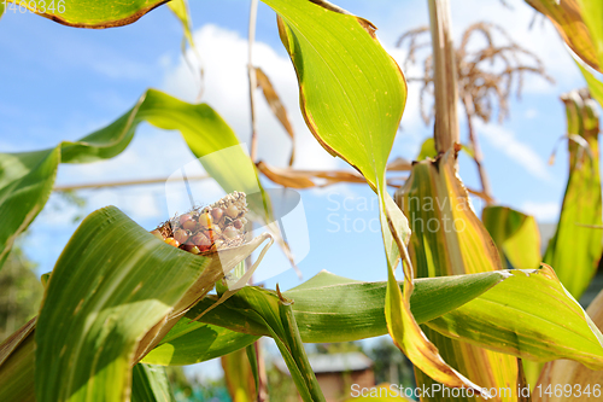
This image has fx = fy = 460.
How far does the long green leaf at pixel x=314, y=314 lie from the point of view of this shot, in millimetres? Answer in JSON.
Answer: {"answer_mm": 345}
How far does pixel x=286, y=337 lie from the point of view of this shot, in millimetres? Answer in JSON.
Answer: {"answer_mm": 316}
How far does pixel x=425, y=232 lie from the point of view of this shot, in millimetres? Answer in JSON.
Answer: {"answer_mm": 514}
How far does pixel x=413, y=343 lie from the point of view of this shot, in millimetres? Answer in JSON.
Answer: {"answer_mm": 259}
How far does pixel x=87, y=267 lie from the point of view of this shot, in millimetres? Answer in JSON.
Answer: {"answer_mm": 240}
